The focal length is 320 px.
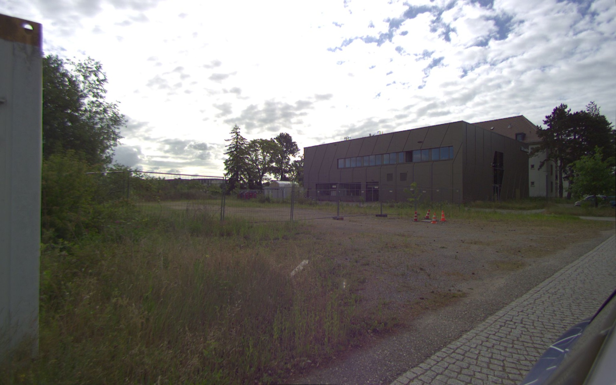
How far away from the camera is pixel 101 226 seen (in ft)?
25.3

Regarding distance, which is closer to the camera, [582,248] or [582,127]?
[582,248]

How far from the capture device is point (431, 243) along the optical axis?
30.7 ft

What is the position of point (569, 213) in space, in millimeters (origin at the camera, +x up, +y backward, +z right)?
(-1522, -20575, 17172)

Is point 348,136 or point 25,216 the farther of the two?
point 348,136

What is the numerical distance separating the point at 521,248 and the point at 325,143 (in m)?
48.8

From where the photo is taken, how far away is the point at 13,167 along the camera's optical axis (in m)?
2.55

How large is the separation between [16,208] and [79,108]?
497 inches

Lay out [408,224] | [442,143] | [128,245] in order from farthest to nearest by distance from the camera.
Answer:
[442,143]
[408,224]
[128,245]

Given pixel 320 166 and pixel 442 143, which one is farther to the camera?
pixel 320 166

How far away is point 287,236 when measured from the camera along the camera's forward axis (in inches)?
408

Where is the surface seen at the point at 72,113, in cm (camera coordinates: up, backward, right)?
(265, -1160, -841)

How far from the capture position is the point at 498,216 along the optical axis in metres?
19.8

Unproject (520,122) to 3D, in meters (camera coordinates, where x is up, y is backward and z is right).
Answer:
(14.54, -72.53, 49.42)

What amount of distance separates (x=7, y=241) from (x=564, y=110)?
75.5 metres

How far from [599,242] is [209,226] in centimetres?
1267

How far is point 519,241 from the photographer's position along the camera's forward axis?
9849 millimetres

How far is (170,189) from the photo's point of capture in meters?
71.4

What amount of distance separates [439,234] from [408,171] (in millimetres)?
34310

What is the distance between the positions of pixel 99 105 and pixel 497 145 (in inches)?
1919

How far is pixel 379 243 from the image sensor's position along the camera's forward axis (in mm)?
9126

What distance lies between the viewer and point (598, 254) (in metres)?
7.80

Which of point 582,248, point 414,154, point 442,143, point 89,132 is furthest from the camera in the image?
point 414,154
